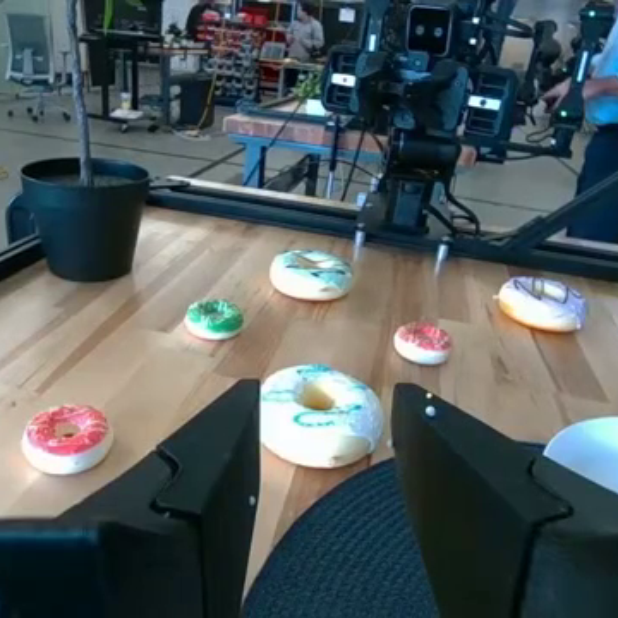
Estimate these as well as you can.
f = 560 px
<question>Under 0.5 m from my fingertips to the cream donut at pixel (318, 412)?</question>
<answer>yes</answer>
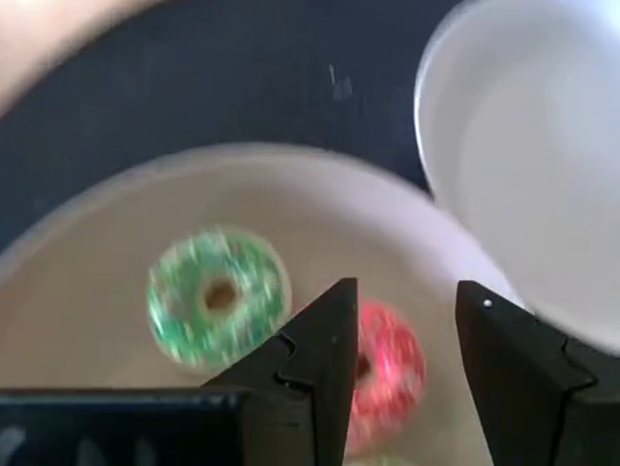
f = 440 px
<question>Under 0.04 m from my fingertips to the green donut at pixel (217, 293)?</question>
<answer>no</answer>
